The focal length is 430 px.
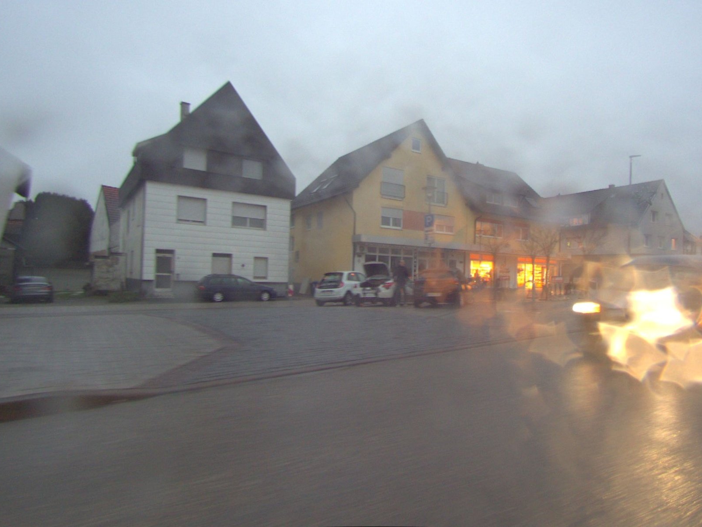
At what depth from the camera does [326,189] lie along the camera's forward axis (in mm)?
32534

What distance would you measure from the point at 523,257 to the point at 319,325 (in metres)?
34.0

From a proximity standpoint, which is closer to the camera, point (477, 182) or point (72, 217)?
point (477, 182)

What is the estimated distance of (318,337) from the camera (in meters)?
7.76

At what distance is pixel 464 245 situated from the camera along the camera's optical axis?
3356 centimetres

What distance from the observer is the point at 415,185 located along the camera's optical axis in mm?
32594

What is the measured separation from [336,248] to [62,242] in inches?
1270

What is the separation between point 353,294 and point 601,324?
1025cm

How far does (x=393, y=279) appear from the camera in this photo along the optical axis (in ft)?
54.0

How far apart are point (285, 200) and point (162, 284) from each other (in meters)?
9.06

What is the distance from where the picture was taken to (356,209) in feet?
98.8

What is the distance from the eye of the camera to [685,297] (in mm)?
7254

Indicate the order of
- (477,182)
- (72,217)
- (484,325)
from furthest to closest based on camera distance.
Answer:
(72,217) > (477,182) > (484,325)

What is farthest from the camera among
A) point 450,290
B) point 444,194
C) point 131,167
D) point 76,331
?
point 444,194

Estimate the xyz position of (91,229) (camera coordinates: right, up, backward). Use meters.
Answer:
(-27.69, 3.54, -48.06)

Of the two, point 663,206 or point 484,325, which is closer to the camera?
point 484,325

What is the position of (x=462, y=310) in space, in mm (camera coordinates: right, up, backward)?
(3263, -1326, -12463)

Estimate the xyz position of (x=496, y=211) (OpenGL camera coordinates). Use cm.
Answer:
(1260, 438, -3683)

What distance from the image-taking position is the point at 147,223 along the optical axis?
24.8 m

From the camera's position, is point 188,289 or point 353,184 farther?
point 353,184

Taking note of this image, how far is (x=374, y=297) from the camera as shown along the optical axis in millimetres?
16742

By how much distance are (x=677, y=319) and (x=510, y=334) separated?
2898 millimetres

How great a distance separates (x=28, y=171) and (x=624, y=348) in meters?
25.2
